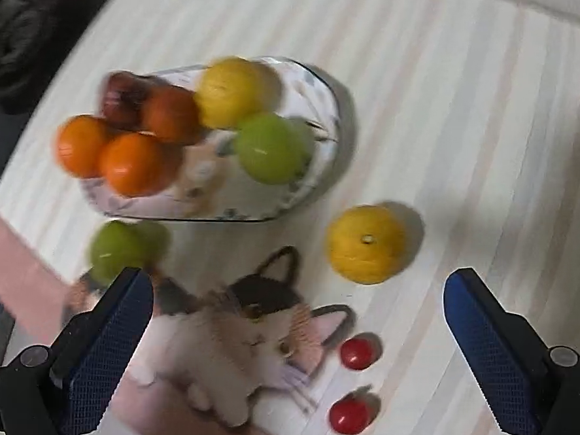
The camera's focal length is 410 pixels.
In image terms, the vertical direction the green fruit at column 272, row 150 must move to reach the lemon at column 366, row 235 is down.
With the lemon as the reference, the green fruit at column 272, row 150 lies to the left in the picture.
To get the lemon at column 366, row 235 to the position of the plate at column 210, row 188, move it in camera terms 12.6 cm to the left, 2.6 cm up and 9.8 cm forward.
